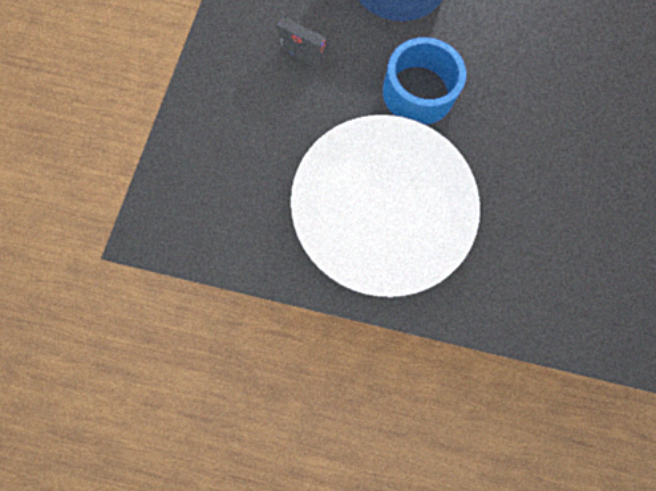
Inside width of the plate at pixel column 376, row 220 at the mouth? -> About 8 in
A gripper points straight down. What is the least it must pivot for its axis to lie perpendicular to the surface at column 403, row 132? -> About 43°
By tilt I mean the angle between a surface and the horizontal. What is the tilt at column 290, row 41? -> About 90°
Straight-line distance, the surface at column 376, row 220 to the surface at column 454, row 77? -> About 8 in
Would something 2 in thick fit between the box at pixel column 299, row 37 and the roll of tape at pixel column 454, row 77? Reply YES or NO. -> YES
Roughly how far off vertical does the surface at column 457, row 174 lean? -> About 47°
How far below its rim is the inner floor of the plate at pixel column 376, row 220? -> About 1 in
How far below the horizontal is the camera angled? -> About 80°
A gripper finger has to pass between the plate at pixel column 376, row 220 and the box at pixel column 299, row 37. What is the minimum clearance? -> About 4 in
